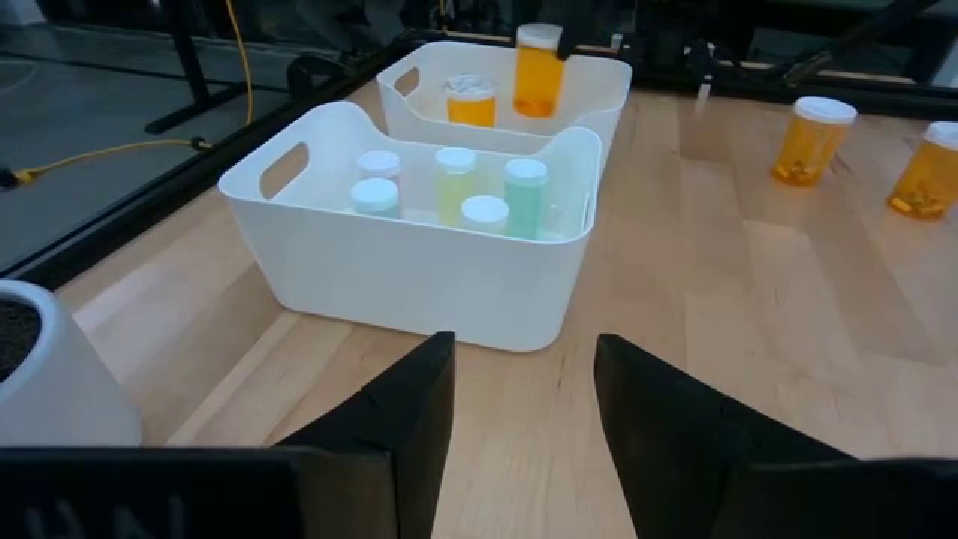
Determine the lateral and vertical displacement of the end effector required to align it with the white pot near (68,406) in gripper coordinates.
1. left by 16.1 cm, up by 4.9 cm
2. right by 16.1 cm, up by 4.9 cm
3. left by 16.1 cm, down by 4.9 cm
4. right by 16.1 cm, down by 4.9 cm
3
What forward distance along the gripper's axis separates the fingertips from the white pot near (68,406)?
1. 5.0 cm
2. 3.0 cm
1
